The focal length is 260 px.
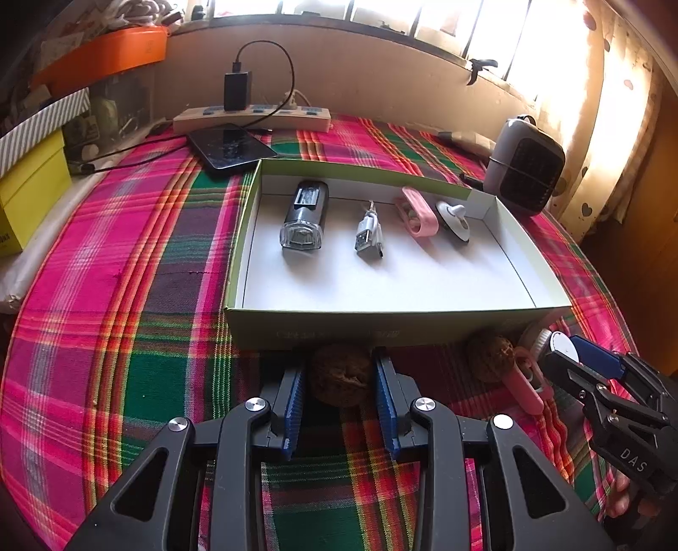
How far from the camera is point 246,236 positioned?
14.9cm

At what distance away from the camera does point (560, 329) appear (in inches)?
7.00

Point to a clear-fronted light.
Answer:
[302,216]

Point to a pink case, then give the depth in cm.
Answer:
(417, 212), 19.6 cm

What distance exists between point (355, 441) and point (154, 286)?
148 millimetres

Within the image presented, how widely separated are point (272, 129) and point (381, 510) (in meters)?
0.43

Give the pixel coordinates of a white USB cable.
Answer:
[369, 233]

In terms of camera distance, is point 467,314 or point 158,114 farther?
point 158,114

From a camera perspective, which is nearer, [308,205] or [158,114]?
[308,205]

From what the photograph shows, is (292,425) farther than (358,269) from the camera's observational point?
No

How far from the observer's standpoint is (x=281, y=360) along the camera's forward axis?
0.414 feet

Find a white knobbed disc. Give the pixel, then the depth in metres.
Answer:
(454, 216), 0.208 metres

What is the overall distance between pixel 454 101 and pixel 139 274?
675 millimetres

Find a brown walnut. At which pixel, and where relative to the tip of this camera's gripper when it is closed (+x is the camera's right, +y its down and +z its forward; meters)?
[339, 381], offset (0.000, 0.005, -0.025)

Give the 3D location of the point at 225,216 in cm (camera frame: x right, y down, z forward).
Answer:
(-8.9, -5.7, 18.8)

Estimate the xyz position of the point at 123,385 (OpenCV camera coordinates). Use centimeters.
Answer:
(-11.4, 5.1, 9.6)

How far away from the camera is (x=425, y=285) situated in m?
0.18

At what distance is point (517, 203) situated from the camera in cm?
29.6

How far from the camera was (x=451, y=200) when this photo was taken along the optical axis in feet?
0.78

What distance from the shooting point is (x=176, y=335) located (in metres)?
0.12

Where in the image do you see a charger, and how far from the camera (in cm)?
[238, 90], 29.3 cm

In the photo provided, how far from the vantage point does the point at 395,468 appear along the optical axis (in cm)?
10.1

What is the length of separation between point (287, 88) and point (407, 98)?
260 millimetres
